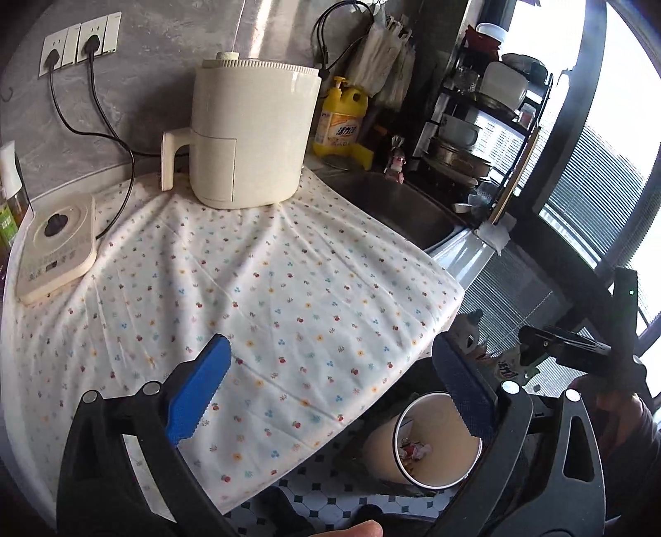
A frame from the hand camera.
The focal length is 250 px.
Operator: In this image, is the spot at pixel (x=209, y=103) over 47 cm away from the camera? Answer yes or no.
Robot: no
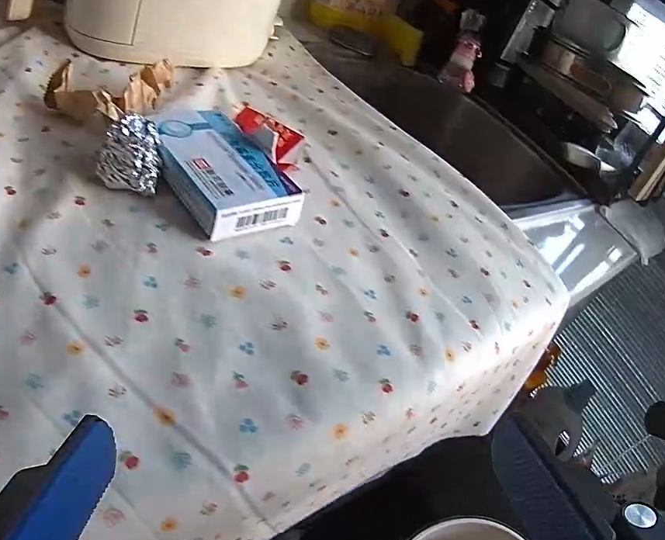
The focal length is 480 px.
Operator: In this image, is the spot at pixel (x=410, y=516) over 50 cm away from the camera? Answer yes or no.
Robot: yes
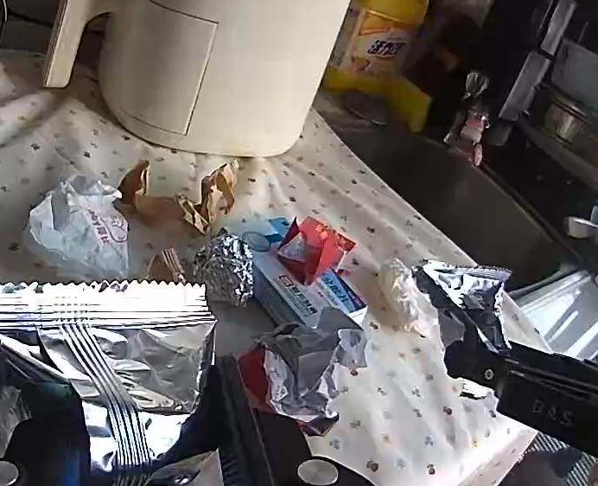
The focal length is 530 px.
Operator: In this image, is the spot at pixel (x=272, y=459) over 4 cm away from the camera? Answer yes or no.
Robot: yes
